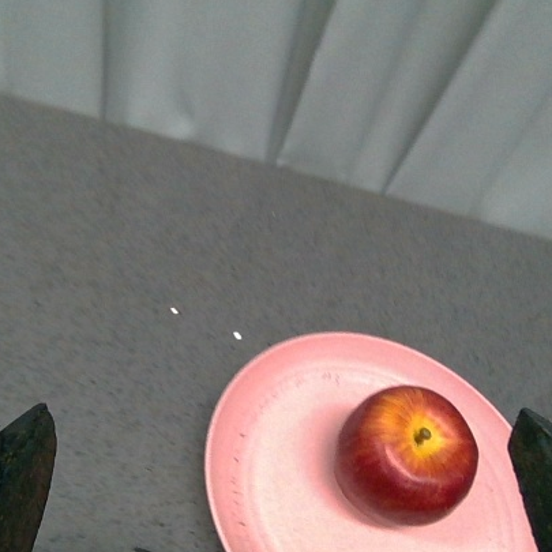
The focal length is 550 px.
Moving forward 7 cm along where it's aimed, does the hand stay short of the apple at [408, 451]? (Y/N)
Y
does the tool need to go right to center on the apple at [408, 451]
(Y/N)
Y
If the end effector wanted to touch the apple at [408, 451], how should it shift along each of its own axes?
right by 8.9 cm, down by 14.0 cm, forward by 14.4 cm
